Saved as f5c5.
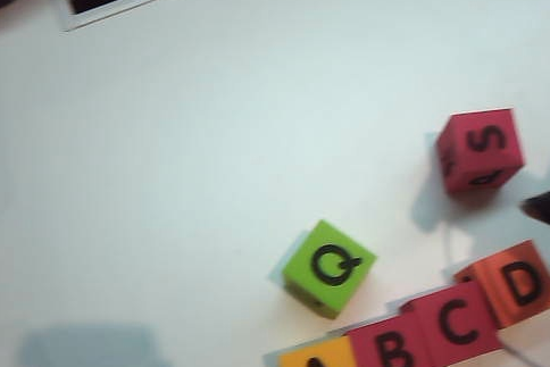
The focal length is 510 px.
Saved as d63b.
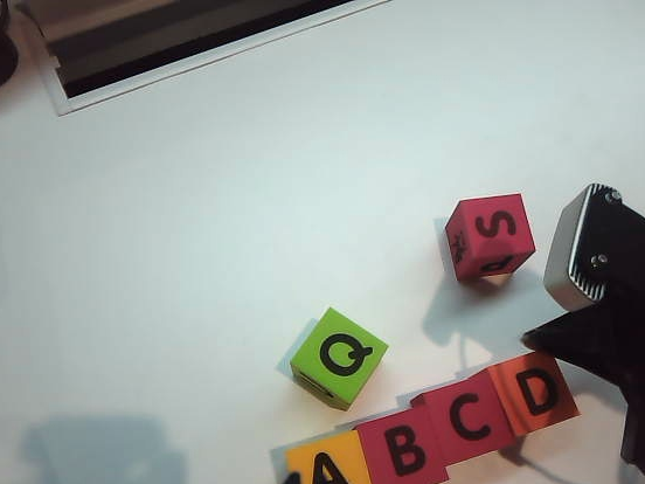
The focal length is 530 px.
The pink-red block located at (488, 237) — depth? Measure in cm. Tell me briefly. It's about 40.8 centimetres away.
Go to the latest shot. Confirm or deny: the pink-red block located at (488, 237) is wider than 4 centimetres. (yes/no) yes
